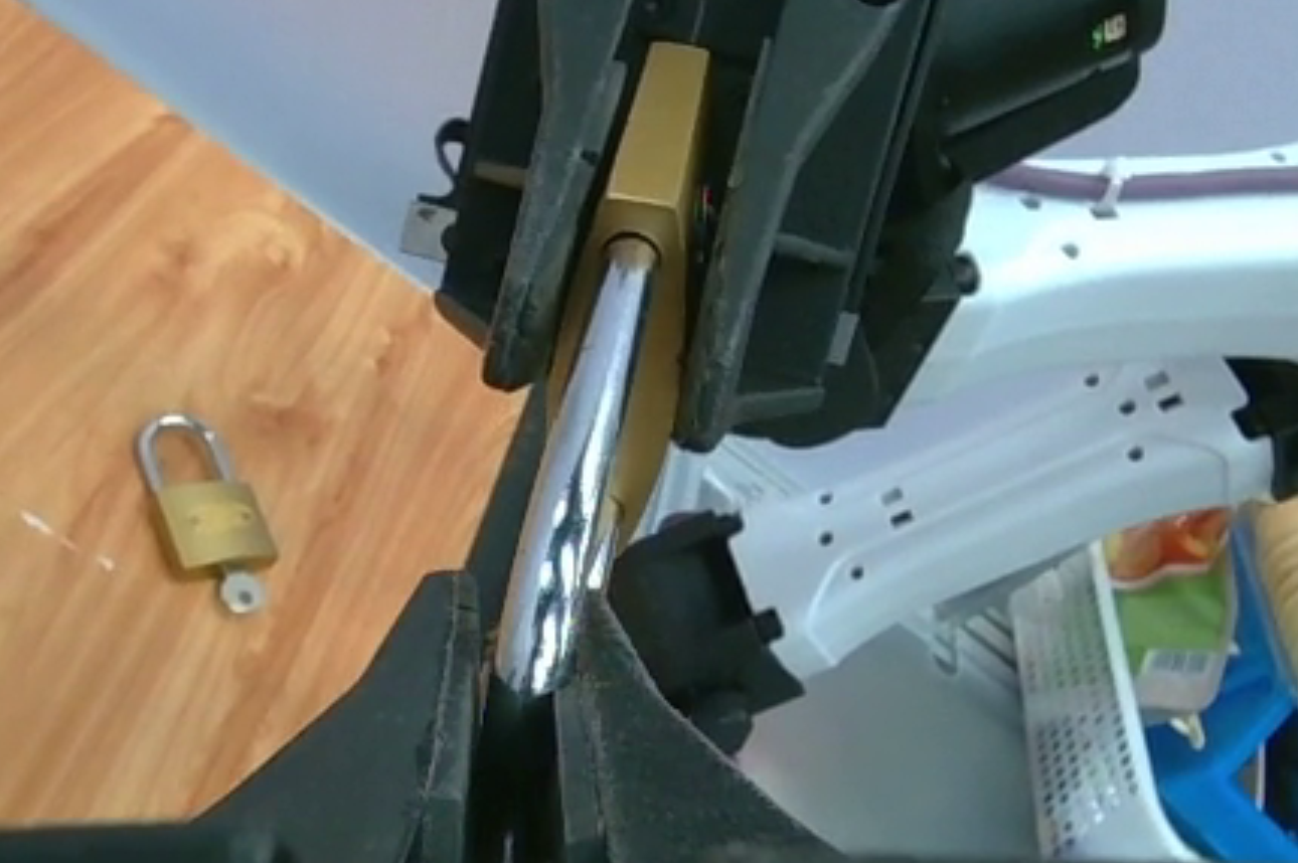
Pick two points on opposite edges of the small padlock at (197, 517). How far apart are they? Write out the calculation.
Real size ≈ 4.4 cm
Edges: (163, 533), (251, 494)
Apparent size = √((251 - 163)² + (533 - 494)²) = 96 px
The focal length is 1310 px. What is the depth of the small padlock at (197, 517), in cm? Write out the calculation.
Depth = focal length · real size / apparent size = 1310 · 4.4 / 96 = 60.0 cm
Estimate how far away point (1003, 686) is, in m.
0.895
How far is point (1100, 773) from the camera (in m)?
0.755
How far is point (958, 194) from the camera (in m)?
0.318
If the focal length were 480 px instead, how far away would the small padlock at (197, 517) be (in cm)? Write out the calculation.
Depth = focal length · real size / apparent size = 480 · 4.4 / 96 = 22.0 cm
